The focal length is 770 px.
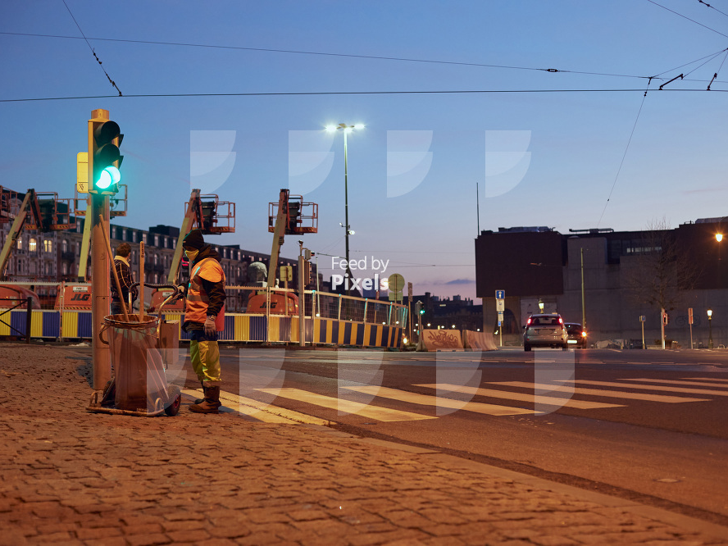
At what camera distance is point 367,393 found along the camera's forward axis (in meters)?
10.9

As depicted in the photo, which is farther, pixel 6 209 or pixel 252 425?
pixel 6 209

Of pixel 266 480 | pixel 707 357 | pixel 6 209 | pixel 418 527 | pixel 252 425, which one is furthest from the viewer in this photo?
pixel 6 209

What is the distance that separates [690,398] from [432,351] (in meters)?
20.5

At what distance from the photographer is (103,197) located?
27.7 ft

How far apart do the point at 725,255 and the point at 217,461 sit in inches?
3272

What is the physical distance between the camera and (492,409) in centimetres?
910

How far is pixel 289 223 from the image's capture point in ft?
119

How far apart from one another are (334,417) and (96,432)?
2814 millimetres

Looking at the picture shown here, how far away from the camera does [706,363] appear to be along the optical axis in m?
18.0

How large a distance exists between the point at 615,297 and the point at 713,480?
7772 cm

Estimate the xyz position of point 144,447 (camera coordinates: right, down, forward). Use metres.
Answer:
(-1.59, 1.27, 5.58)

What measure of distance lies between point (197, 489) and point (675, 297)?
252 feet

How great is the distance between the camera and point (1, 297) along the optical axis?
29908mm

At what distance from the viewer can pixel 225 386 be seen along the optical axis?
11.5 metres

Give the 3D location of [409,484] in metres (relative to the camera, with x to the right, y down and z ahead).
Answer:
(0.27, 1.24, 4.52)

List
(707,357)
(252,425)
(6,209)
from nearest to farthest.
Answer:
1. (252,425)
2. (707,357)
3. (6,209)

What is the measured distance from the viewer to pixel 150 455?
17.2ft

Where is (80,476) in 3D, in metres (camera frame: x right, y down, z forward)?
(-1.64, 1.18, 4.45)

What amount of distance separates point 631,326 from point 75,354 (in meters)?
69.2

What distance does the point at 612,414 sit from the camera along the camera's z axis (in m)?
8.46

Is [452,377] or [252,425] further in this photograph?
[452,377]

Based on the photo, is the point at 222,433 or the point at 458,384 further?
the point at 458,384
